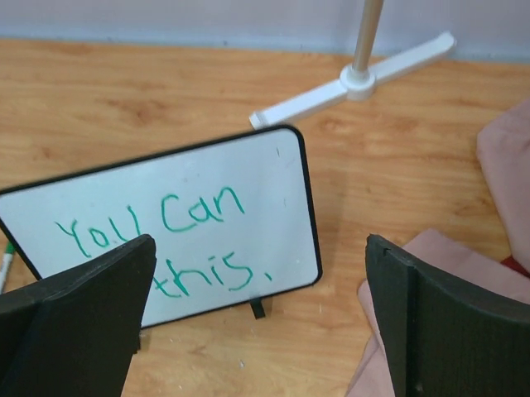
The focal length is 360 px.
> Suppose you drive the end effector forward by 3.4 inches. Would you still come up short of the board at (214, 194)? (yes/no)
Yes
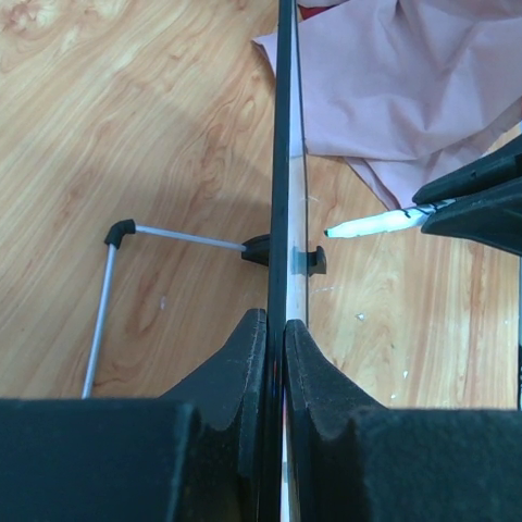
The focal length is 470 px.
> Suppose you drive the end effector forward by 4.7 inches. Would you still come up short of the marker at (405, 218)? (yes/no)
No
